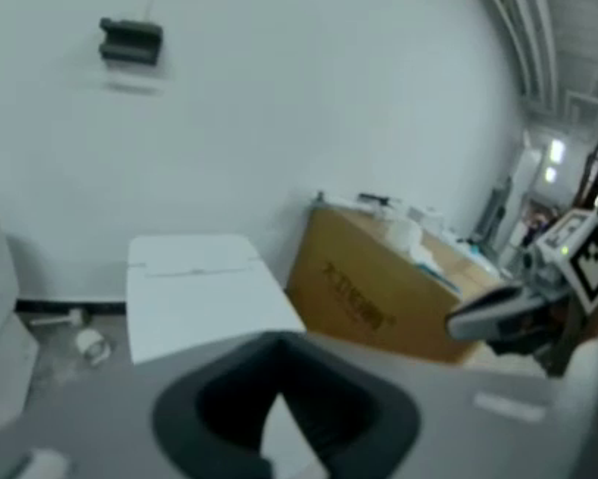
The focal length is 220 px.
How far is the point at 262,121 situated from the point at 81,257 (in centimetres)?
84.9

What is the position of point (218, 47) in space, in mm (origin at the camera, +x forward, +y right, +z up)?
(513, -239, 592)

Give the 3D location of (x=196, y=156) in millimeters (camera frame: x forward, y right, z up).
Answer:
(662, -343, 278)

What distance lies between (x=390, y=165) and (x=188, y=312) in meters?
1.205

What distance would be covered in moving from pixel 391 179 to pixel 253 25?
1054 mm

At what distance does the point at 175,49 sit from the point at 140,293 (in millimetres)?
689

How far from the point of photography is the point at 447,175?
1610 millimetres

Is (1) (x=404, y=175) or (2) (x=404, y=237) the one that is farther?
(1) (x=404, y=175)

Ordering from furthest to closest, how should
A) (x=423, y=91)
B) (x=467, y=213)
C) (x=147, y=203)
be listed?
(x=467, y=213), (x=423, y=91), (x=147, y=203)

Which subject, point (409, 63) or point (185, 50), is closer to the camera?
point (185, 50)

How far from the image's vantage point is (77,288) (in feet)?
2.091

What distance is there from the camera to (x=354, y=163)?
1.039m

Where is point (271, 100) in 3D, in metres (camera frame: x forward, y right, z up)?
(0.689, -0.092, 0.490)

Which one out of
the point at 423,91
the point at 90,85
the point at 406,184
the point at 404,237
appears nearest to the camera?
the point at 90,85

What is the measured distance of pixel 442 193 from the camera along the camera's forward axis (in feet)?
5.602

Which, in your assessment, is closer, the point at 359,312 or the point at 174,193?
the point at 174,193

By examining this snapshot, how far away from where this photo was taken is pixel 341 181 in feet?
3.449

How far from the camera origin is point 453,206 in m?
1.967

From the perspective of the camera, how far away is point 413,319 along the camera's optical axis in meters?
0.624

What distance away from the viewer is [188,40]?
459mm

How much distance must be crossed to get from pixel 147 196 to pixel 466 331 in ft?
2.789

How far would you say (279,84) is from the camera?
67.3 cm

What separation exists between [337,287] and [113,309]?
38.24 inches
